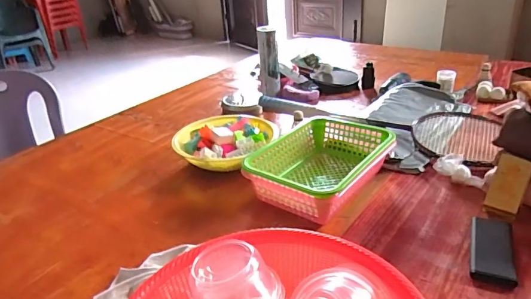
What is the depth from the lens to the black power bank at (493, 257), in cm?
66.3
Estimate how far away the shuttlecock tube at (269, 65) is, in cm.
133.2
